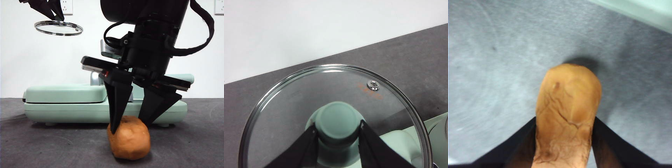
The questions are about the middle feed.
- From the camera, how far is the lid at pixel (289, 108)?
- 6.9 inches
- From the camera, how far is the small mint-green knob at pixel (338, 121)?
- 4.4 inches
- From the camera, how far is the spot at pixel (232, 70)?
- 19.2 inches
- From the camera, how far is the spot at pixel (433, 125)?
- 15.0 inches
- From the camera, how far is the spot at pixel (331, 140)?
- 4.2 inches
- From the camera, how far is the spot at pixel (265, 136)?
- 6.2 inches
